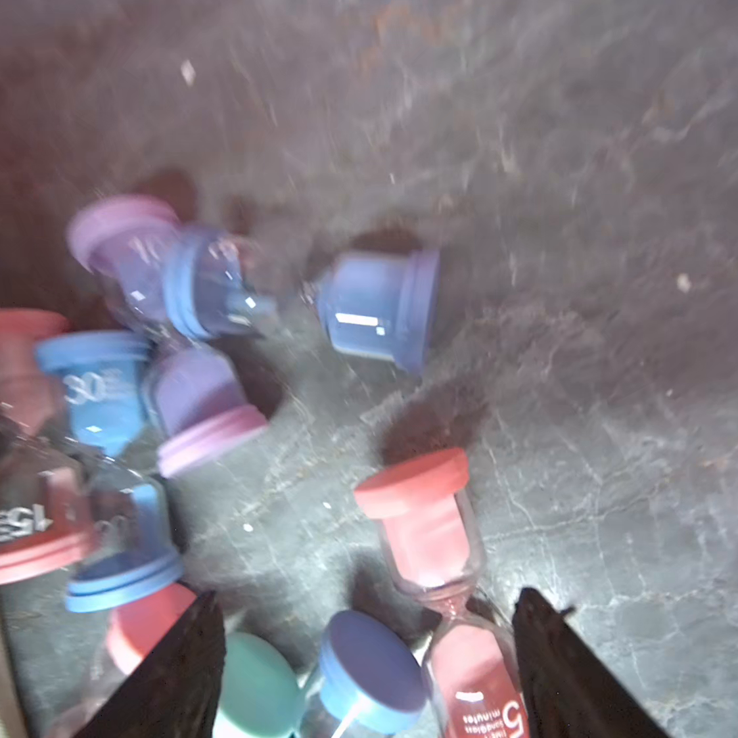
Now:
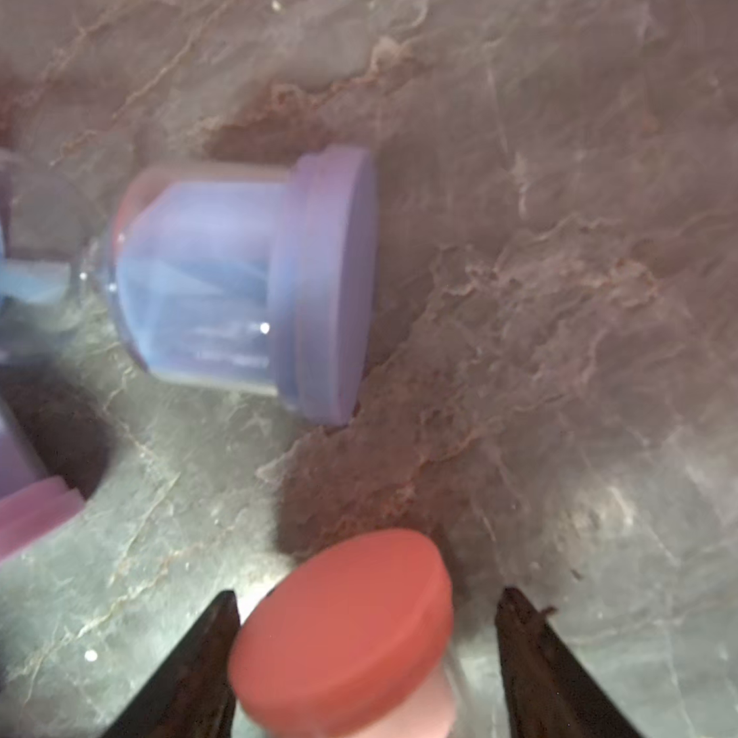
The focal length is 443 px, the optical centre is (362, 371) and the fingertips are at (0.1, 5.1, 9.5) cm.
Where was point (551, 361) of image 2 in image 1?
[528, 361]
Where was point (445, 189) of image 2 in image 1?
[473, 270]
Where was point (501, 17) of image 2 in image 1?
[504, 190]
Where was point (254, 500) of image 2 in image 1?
[358, 433]
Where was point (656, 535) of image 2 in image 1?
[588, 463]
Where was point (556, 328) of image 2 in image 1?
[530, 344]
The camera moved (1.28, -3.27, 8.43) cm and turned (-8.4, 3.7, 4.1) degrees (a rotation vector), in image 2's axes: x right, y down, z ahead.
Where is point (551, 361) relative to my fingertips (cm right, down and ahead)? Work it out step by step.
Match in image 1: (528, 361)
Lens distortion: small
Without the rotation = (528, 361) rotated by (8.4, -3.7, -4.1) degrees = (495, 285)
Disparity in y = 285 - 361 = -76 px
Pixels from centre = 285 - 371 = -86 px
Depth = (focal length * move down - pixels from centre * move ahead) / disparity = (443 * (-3.27) - (-86) * 8.43) / (-76) = (-1448.61 - (-724.98)) / (-76) = -723.63 / (-76) = 9.5 cm
Right of the camera = (x - centre x) * depth / focal length = (551 - 362) * 9.5 / 443 = 4.1 cm
Down from the camera = (y - centre y) * depth / focal length = (361 - 371) * 9.5 / 443 = -0.2 cm
From the fingertips = (right, down, depth) - fingertips = (4.1, -0.2, 9.5) - (0.1, 5.1, 9.5) = (4.0, -5.3, 0.0) cm
Would closing now pinch that exact spot? no
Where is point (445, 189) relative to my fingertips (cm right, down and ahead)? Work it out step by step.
Match in image 1: (473, 270)
Lens distortion: small
Without the rotation = (473, 270) rotated by (8.4, -3.7, -4.1) degrees = (437, 194)
Disparity in x = 437 - 445 = -8 px, too small to triangulate
Depth by eye ≈ 9.5 cm
Right of the camera ≈ 1.8 cm
Down from the camera ≈ -3.7 cm
From the fingertips = (right, down, depth) - fingertips = (1.8, -3.7, 9.5) - (0.1, 5.1, 9.5) = (1.7, -8.8, 0.0) cm
Would closing now pinch that exact spot? no
